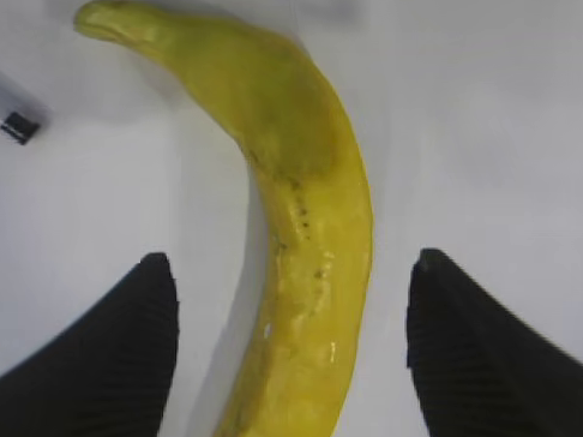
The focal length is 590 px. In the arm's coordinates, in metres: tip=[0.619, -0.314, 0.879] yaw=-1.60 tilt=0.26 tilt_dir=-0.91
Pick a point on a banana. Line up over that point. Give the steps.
Banana: at (306, 204)
Where the gripper would land: (248, 178)
Error right in the picture ≈ 0.015 m
Error up in the picture ≈ -0.004 m
Picture right, in the arm's axes = (cos(yaw), sin(yaw)) = (cos(-1.60), sin(-1.60)) = (-0.029, -1.000)
Picture up, in the arm's axes = (-sin(yaw), cos(yaw)) = (1.000, -0.029)
Move = error right × picture right + error up × picture up = 0.015 × (-0.029, -1.000) + (-0.004) × (1.000, -0.029) = (-0.004, -0.015) m
Target = tip + move = (0.619, -0.314) + (-0.004, -0.015) = (0.615, -0.329) m
Distance to move = √((-0.004)² + (-0.015)²) = 0.016 m
Already lined up (within 0.02 m)? 0.016 < 0.02, so yes
